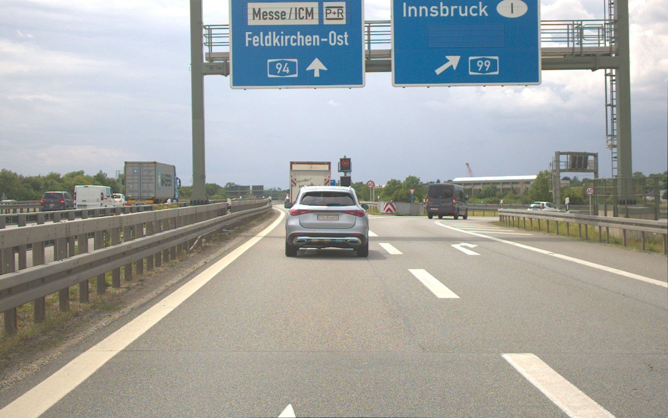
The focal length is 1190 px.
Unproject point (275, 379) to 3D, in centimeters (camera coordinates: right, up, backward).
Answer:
(-45, -138, -946)

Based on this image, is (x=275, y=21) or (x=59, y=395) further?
(x=275, y=21)

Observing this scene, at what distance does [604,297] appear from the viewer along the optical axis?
1733 cm

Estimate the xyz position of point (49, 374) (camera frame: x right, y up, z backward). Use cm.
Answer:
(-228, -136, -964)

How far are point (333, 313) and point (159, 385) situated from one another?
5650mm

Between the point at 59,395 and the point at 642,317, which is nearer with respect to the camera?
the point at 59,395

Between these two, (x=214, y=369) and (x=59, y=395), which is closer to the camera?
(x=59, y=395)

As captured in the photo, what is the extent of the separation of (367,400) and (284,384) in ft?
3.50

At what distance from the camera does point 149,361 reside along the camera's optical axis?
10397mm

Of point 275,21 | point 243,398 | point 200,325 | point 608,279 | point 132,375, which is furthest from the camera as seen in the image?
point 275,21

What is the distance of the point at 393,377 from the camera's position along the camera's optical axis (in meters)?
9.55

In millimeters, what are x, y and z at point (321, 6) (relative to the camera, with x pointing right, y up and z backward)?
(-364, 6928, -42069)

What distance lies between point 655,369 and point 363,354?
8.50 feet

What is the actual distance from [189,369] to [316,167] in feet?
175

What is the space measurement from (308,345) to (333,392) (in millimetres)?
2729

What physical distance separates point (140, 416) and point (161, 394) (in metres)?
0.92

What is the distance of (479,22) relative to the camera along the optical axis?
4215 centimetres

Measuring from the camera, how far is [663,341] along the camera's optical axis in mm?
12150

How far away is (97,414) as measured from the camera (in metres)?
8.13

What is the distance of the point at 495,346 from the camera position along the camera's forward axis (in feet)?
38.0

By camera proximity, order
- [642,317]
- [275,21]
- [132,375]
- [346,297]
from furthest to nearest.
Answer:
[275,21] → [346,297] → [642,317] → [132,375]

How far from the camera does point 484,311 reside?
49.6 feet

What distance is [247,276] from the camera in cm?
2087
